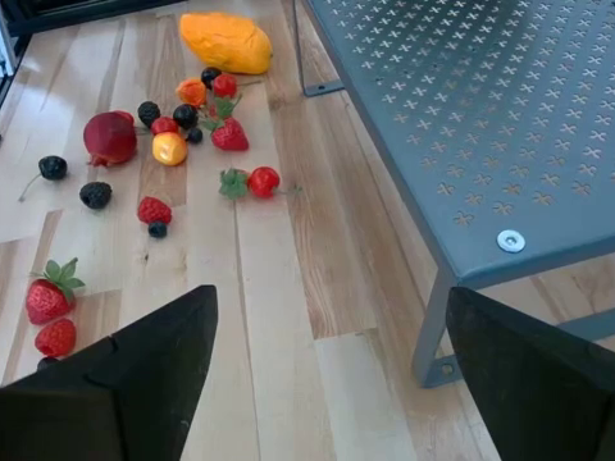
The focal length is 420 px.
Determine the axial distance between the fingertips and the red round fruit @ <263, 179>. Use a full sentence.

In the pointing direction, the distance still to close between the jaws and the red round fruit @ <263, 179> is 24.4 cm.

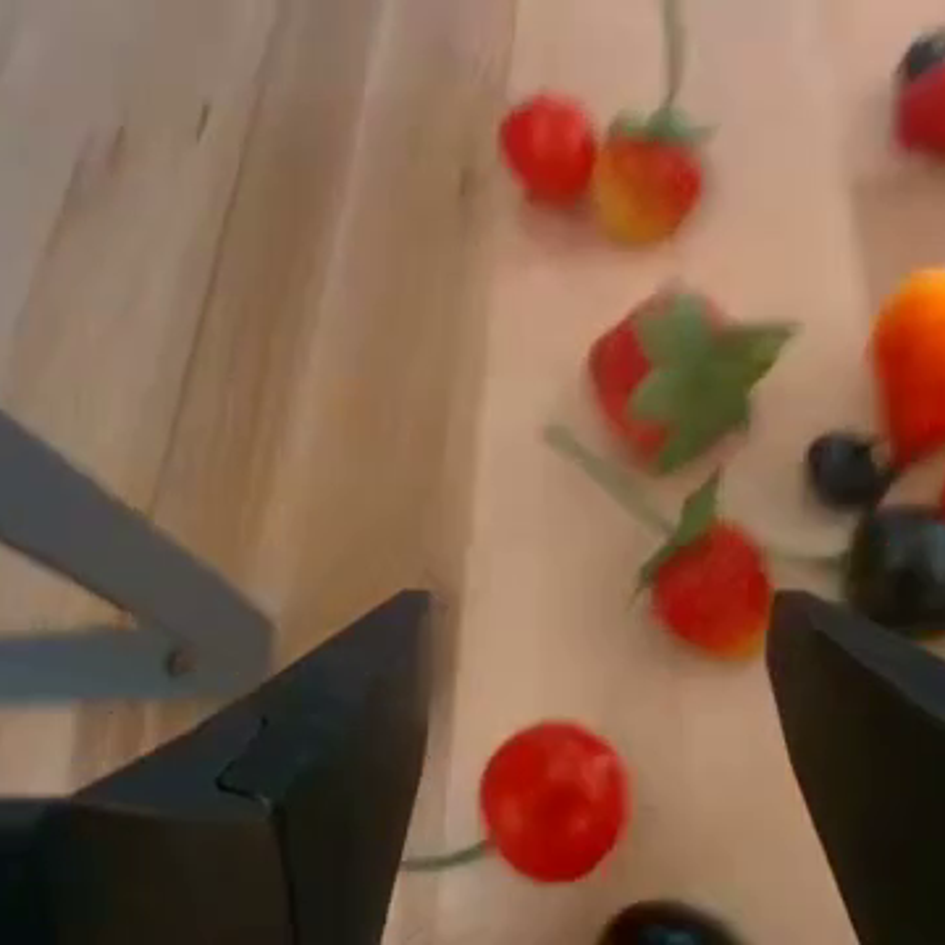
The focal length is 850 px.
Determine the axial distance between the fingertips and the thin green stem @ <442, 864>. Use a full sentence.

In the pointing direction, the distance still to close between the jaws and the thin green stem @ <442, 864> is 2.4 cm.

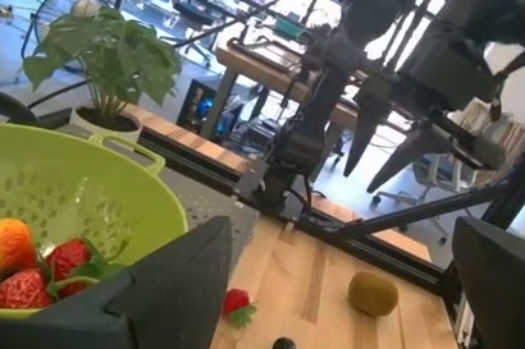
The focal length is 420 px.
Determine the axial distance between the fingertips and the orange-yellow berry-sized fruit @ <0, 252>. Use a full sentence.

In the pointing direction, the distance still to close between the jaws and the orange-yellow berry-sized fruit @ <0, 252> is 10.1 cm.

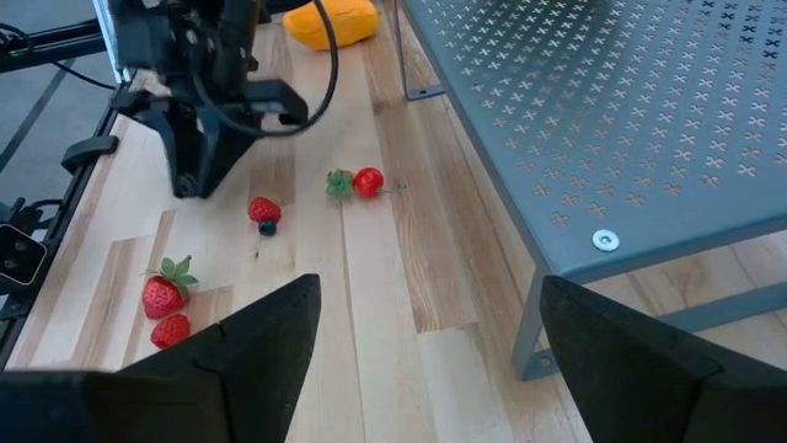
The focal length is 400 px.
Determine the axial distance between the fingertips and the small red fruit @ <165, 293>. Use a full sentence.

In the pointing direction, the distance still to close between the jaws and the small red fruit @ <165, 293> is 16.5 cm.

